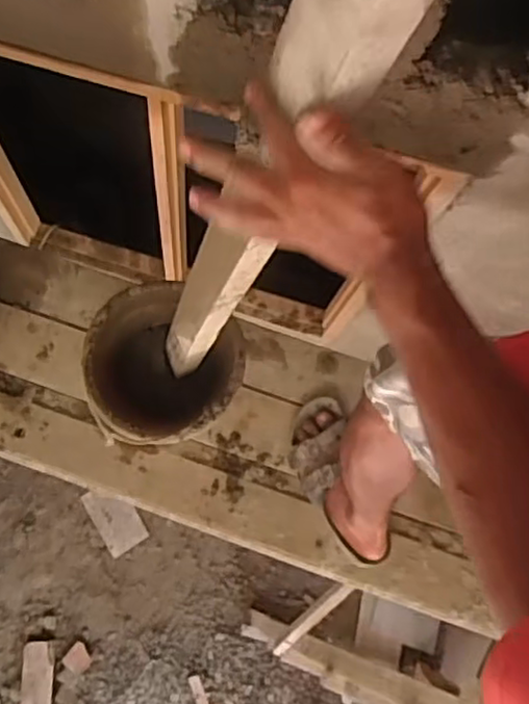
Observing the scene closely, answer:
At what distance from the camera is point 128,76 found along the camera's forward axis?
1209mm

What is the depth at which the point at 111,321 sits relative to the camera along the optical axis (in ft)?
3.684

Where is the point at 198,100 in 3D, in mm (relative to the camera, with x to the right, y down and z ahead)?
(-118, -452, 1214)

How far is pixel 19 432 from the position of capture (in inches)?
48.02

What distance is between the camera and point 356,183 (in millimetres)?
402

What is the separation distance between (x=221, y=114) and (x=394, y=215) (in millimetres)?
913

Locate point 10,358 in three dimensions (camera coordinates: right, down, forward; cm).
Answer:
(-46.8, 1.2, 126.6)

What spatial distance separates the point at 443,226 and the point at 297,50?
110.1 cm

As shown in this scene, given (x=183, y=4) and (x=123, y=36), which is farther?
(x=123, y=36)

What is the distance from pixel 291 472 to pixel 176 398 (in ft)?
0.800

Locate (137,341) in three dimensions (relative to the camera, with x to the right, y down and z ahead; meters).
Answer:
(-0.217, -0.018, 1.188)

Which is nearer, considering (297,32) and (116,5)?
(297,32)

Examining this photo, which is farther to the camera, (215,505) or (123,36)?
(215,505)

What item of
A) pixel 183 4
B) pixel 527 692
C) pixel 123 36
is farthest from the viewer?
pixel 123 36

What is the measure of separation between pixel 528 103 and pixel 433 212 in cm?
38.3

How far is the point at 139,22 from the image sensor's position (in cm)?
104.4

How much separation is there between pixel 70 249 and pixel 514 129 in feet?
5.762

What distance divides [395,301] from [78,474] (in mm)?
932

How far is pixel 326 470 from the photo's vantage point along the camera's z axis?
116.5cm

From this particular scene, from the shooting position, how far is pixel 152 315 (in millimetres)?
1193

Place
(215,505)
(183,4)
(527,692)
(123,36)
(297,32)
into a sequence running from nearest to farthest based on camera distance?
(527,692) → (297,32) → (183,4) → (123,36) → (215,505)

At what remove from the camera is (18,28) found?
115.7cm

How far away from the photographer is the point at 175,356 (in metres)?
1.118
